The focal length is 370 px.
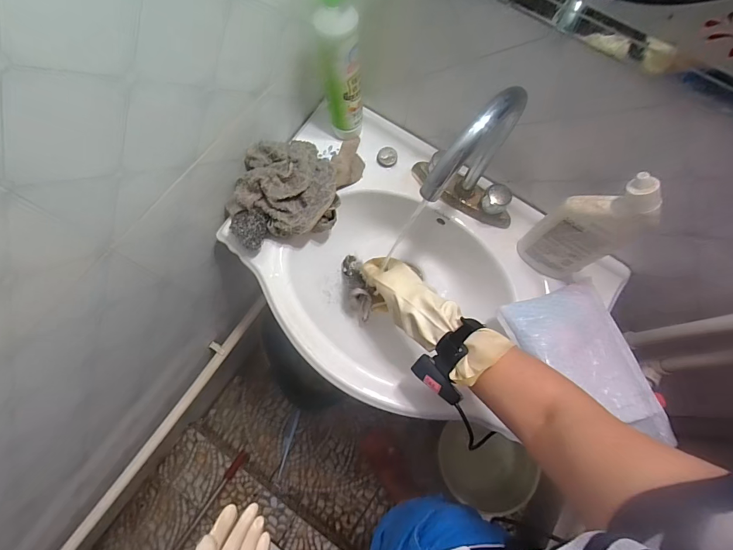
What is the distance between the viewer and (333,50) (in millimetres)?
500

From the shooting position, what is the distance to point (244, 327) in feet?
3.046

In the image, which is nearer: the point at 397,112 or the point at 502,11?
the point at 502,11

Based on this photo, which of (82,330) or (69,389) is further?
(69,389)

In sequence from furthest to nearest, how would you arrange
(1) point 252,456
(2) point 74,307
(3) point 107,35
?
(1) point 252,456 > (2) point 74,307 > (3) point 107,35

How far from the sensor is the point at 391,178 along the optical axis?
652mm

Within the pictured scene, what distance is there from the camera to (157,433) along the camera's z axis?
0.874 metres

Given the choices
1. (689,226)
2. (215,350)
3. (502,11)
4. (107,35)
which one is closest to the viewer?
(107,35)

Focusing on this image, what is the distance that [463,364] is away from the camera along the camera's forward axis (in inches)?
16.89

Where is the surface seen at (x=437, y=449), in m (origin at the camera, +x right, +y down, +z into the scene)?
(0.215, 0.530, 1.142)

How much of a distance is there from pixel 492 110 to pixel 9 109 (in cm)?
41.0

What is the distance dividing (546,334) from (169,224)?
1.846 ft

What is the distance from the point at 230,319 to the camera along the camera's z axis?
914mm

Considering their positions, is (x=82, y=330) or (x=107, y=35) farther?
(x=82, y=330)

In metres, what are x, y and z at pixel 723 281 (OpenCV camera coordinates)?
(0.515, 0.010, 0.541)

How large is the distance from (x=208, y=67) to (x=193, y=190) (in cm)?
17.0

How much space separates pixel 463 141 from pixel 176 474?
121.5 centimetres

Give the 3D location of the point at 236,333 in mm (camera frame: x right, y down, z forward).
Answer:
(-324, 145, 929)

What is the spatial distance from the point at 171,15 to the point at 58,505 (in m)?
0.949

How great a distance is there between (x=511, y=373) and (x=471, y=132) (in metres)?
0.246

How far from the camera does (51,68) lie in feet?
0.990

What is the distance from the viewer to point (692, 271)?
22.28 inches

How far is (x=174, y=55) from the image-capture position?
1.258ft
